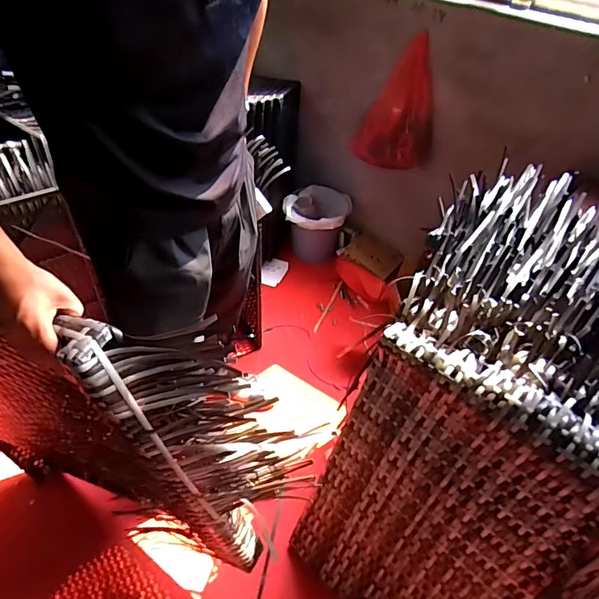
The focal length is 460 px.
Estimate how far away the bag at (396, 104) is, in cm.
149.4
